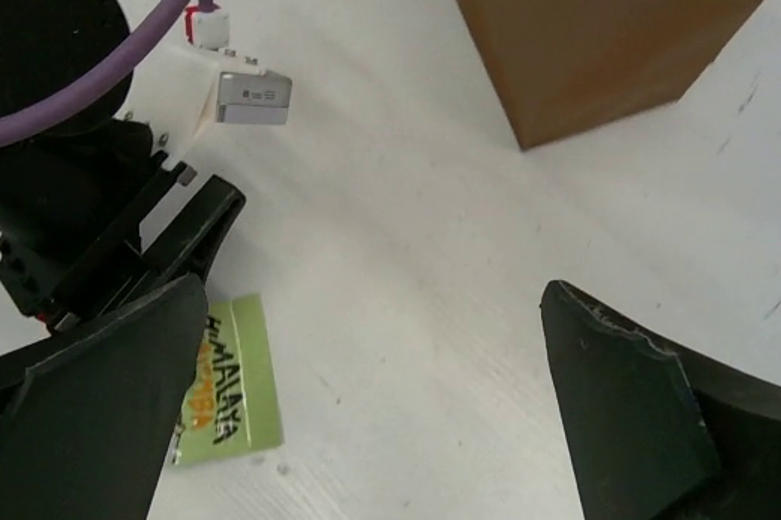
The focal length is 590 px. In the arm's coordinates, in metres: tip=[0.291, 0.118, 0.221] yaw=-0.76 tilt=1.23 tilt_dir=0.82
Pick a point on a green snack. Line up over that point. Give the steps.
Green snack: pixel (228, 412)
Where the gripper would land: (402, 372)
Error right in the picture ≈ -0.098 m
Error up in the picture ≈ -0.024 m
Picture right, in the arm's axes = (cos(yaw), sin(yaw)) = (cos(-0.76), sin(-0.76)) = (0.725, -0.689)
Picture up, in the arm's axes = (-sin(yaw), cos(yaw)) = (0.689, 0.725)
Move = error right × picture right + error up × picture up = -0.098 × (0.725, -0.689) + (-0.024) × (0.689, 0.725) = (-0.088, 0.050) m
New position = tip + move = (0.291, 0.118) + (-0.088, 0.050) = (0.203, 0.168) m
Distance to move = √((-0.088)² + 0.050²) = 0.101 m
Lined up already (within 0.02 m)? 0.101 ≥ 0.02, so no
